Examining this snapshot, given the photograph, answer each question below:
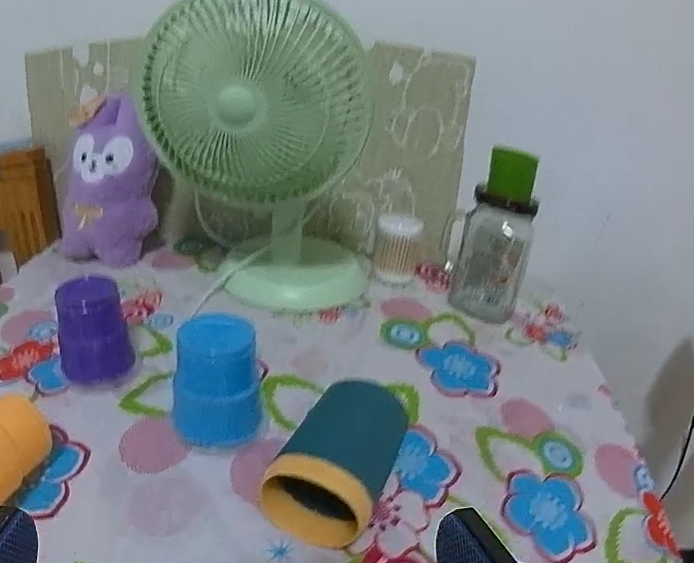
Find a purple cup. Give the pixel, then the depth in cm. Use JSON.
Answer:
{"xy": [93, 329], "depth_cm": 34.0}

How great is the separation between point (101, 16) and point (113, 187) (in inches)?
9.93

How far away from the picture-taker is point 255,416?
0.326 m

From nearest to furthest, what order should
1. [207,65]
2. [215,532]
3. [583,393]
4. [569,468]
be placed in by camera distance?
[215,532], [569,468], [207,65], [583,393]

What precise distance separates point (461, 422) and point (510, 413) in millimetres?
54

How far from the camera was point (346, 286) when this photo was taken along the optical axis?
0.544m

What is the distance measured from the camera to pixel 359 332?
0.487 metres

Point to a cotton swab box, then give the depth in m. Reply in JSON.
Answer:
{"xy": [399, 248], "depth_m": 0.578}

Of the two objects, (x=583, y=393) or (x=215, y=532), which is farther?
(x=583, y=393)

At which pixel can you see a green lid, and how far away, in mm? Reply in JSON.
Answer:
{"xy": [513, 175], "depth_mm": 487}

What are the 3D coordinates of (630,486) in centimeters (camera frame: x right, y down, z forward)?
(24.8, 15.1, 33.6)

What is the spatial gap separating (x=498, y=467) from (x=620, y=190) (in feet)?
1.563

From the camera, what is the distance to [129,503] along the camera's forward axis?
10.33 inches

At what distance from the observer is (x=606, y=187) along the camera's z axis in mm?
616

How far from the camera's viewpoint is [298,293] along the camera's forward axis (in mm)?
513

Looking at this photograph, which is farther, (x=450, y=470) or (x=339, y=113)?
(x=339, y=113)

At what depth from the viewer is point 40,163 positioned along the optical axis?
579mm

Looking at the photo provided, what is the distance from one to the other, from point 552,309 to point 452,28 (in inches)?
14.53

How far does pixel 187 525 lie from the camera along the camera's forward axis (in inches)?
10.13

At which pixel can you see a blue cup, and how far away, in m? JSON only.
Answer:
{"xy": [216, 380], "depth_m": 0.298}

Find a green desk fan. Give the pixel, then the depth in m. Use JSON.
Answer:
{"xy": [257, 140], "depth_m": 0.399}

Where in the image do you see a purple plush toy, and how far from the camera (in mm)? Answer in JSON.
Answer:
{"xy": [109, 188], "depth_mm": 532}

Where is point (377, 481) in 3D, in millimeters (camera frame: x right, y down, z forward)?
(20, 112, 263)
